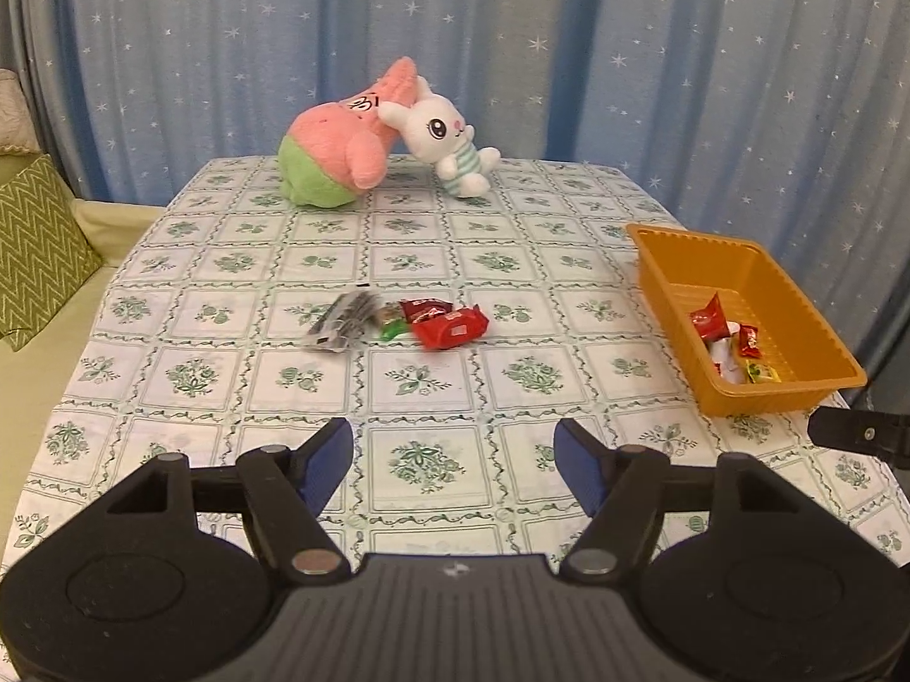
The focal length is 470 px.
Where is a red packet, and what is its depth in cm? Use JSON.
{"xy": [459, 327], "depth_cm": 41.9}
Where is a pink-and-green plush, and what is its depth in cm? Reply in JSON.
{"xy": [332, 153], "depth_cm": 55.1}
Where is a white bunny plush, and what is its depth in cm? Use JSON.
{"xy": [437, 136], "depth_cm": 60.2}
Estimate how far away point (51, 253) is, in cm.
83.8
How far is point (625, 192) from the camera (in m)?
0.768
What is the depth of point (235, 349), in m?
0.396
